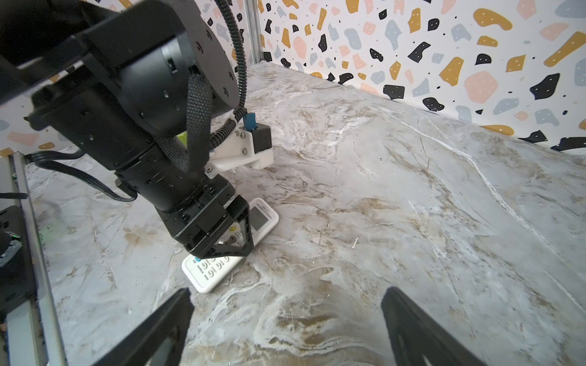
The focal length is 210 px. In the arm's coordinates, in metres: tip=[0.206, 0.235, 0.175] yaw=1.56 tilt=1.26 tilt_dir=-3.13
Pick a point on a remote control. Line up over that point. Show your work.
Remote control: at (203, 274)
Spot straight below the gripper: (296, 356)
Offset right in the picture ≈ -0.113 m
Offset up in the picture ≈ 0.076 m
Picture right, in the arm's axes = (cos(yaw), sin(yaw)) = (cos(1.56), sin(1.56)) = (0.011, 1.000)
Picture up, in the arm's axes = (-sin(yaw), cos(yaw)) = (-1.000, 0.011)
Move = offset right * picture right + offset up * picture up = -0.113 * (0.011, 1.000) + 0.076 * (-1.000, 0.011) = (-0.077, -0.112) m
Goal = tip + move = (0.206, 0.235) + (-0.077, -0.112) = (0.129, 0.123) m
Distance to move = sqrt((-0.077)^2 + (-0.112)^2) = 0.136 m
Already lined up (within 0.02 m)? 0.136 >= 0.02, so no
